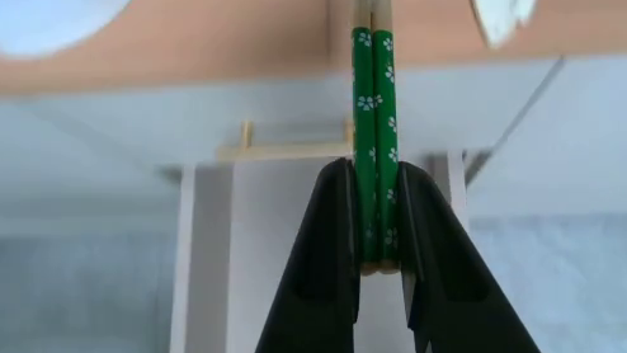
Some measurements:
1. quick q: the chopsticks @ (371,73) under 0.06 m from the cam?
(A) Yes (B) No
(B)
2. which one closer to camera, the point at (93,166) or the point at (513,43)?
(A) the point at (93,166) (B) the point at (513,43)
(B)
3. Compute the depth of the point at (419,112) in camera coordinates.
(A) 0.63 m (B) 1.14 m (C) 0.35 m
(C)
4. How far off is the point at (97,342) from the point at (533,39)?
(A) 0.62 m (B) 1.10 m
(B)
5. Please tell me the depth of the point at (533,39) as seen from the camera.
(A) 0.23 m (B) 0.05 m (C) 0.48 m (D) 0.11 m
(A)
